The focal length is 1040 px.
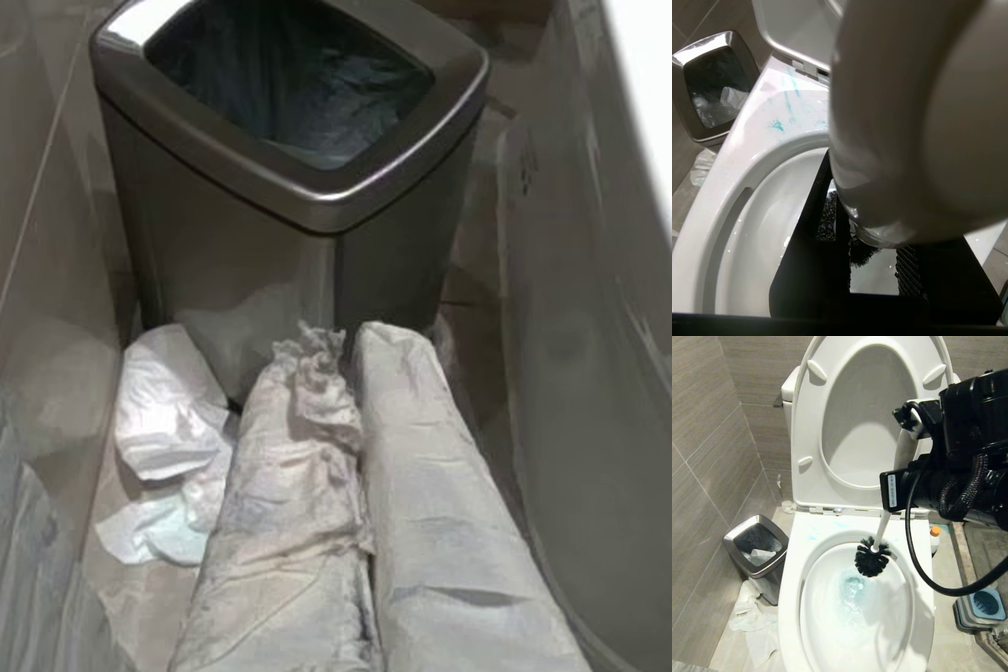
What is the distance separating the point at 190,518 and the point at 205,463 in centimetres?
4.8

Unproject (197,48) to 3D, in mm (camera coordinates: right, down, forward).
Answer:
(-96, -198, 729)

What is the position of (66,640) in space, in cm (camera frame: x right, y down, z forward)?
(-10.0, 11.3, 37.1)

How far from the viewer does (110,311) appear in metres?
0.832

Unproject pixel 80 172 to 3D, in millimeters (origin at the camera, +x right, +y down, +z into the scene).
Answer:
(-178, -114, 723)

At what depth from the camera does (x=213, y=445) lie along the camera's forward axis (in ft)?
2.759

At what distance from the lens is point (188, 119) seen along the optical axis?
2.133ft

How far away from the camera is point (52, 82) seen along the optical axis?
646 mm

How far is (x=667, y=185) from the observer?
456 millimetres

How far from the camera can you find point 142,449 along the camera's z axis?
835mm

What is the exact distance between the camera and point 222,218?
68.7 centimetres

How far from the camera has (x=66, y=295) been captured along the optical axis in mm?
712

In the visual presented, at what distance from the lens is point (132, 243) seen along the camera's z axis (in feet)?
2.652
